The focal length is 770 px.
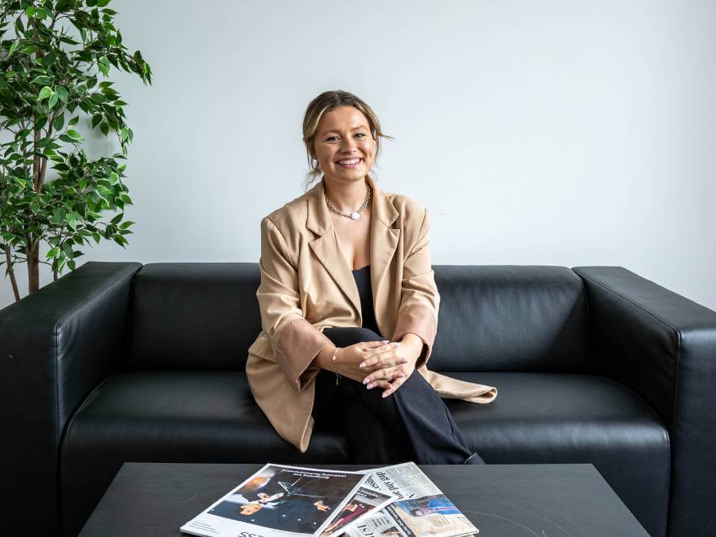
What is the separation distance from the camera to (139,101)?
278 centimetres

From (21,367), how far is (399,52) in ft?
5.40

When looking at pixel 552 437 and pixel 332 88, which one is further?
pixel 332 88

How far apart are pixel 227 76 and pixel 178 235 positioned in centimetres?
60

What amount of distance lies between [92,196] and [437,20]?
4.36 feet

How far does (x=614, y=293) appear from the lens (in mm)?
2354

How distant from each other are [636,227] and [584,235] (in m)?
0.20

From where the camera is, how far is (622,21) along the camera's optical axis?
276 centimetres

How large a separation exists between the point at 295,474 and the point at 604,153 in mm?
1877

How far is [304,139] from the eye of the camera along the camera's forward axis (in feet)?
7.04

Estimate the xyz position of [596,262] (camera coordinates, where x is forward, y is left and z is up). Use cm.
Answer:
(290, -90, 2)

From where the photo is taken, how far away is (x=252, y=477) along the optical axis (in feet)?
4.83

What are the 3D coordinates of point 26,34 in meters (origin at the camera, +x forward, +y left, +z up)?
(2.42, 1.03, 0.73)

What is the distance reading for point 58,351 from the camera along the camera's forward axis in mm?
1927

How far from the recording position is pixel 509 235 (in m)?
2.87

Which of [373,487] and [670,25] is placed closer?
[373,487]

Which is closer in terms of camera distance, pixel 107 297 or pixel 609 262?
pixel 107 297

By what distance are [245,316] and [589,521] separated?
4.54 feet

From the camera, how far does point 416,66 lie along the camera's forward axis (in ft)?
9.10

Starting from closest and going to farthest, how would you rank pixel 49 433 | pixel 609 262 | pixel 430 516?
1. pixel 430 516
2. pixel 49 433
3. pixel 609 262

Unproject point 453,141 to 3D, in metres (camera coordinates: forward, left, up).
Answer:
(2.82, -0.35, 0.46)

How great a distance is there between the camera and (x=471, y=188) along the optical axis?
285cm

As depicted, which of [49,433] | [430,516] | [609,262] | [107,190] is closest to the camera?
[430,516]
